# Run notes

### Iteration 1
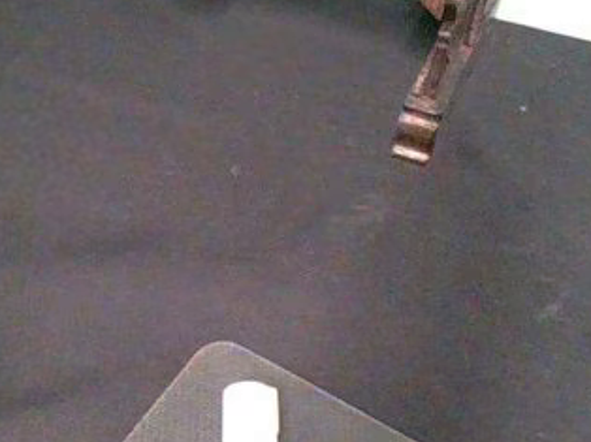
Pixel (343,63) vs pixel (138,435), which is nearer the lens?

pixel (138,435)

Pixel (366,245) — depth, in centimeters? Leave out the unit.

24.7


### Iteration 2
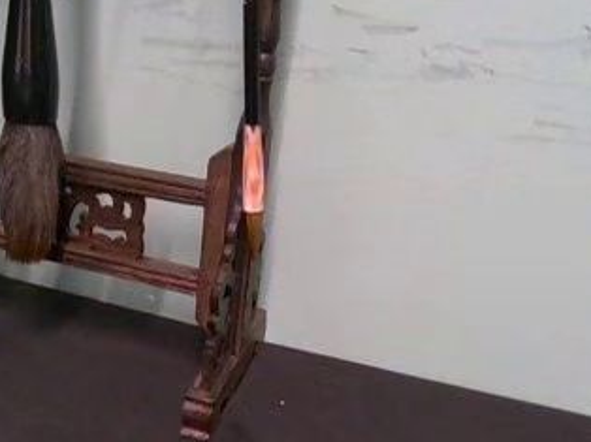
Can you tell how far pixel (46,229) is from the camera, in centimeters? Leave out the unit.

34.4

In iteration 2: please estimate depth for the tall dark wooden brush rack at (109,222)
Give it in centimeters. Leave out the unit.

36.1

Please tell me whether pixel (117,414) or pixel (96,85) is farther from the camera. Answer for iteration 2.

pixel (96,85)

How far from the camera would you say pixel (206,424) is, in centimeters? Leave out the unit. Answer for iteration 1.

20.0

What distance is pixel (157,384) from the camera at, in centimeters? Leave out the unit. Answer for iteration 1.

20.8

